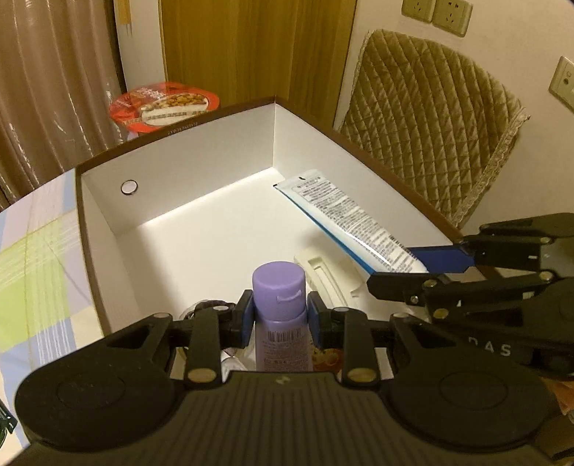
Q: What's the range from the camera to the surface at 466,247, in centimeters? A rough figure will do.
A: 14
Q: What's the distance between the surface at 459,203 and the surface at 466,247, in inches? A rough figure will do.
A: 17
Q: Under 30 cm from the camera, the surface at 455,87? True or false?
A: False.
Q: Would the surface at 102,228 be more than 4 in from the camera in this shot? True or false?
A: True.
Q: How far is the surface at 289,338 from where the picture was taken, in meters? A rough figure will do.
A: 0.13
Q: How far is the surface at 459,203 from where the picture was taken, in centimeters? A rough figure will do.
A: 49
